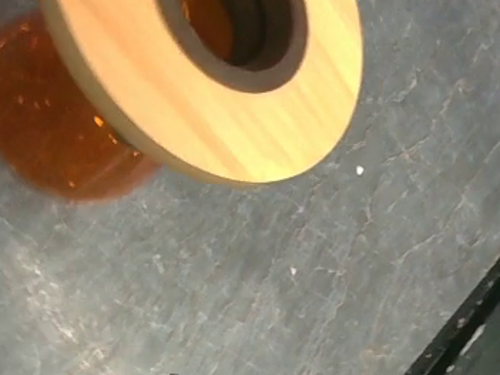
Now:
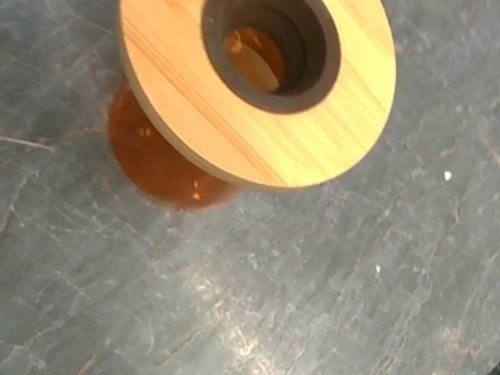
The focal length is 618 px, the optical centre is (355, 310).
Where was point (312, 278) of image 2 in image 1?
[225, 283]
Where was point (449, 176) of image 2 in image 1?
[361, 170]
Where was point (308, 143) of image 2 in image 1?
[275, 129]
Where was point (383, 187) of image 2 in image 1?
[297, 181]
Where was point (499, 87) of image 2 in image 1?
[406, 80]
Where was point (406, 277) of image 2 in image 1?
[321, 279]
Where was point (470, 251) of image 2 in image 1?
[382, 251]
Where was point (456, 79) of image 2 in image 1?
[366, 67]
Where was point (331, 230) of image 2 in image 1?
[244, 228]
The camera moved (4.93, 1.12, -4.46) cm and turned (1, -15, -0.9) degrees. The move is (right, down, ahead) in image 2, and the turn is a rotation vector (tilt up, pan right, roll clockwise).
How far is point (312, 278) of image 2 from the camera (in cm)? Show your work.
Match in image 1: (225, 283)
Lens distortion: small
With the camera's turn undone = (225, 283) rotated by (-1, 15, 0.9) degrees = (389, 294)
Shift in x = 389 - 312 = 77 px
Pixels from centre = 389 - 355 = 34 px
Depth = (focal length × move right - pixels from centre × move ahead) / shift = (618 × 4.93 - 34 × (-4.46)) / 77 = (3046.74 - (-151.64)) / 77 = 3198.38 / 77 = 41.5 cm
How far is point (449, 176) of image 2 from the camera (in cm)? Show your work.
Match in image 1: (361, 170)
Lens distortion: small
With the camera's turn undone = (361, 170) rotated by (-1, 15, 0.9) degrees = (529, 178)
Shift in x = 529 - 449 = 80 px
Pixels from centre = 529 - 355 = 174 px
Depth = (focal length × move right - pixels from centre × move ahead) / shift = (618 × 4.93 - 174 × (-4.46)) / 80 = (3046.74 - (-776.04)) / 80 = 3822.78 / 80 = 47.8 cm
